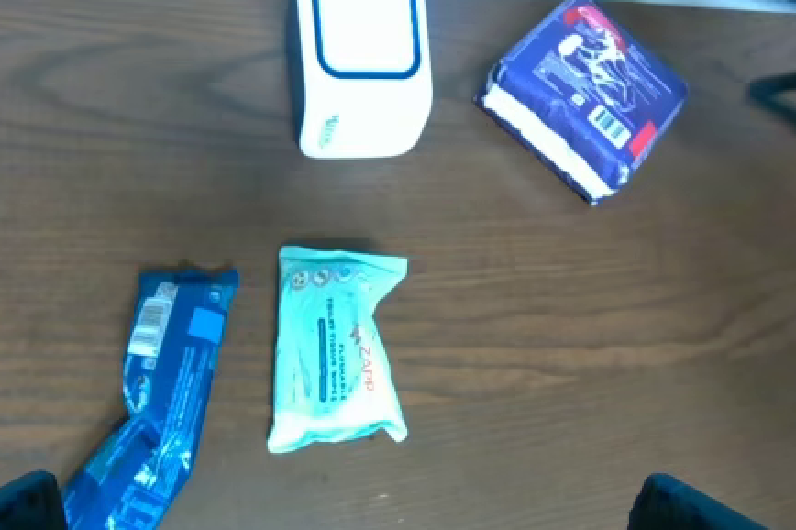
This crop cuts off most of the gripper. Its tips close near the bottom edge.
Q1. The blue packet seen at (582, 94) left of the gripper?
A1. nope

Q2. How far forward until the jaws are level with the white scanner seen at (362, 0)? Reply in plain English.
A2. The approach depth from the fingertips to the white scanner seen at (362, 0) is about 14.2 inches.

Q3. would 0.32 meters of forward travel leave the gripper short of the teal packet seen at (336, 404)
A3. nope

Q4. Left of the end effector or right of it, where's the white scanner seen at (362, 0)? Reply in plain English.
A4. For alignment with the white scanner seen at (362, 0), the direction of travel is right.

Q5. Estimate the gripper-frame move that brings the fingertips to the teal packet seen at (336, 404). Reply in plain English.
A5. Measured from the fingertips in the tool frame, the teal packet seen at (336, 404) lies 0.2 inches left, 5.3 inches down and 8.2 inches forward.

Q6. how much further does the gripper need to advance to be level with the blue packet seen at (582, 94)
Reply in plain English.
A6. The approach-axis offset between the TCP and the blue packet seen at (582, 94) is 15.4 inches.

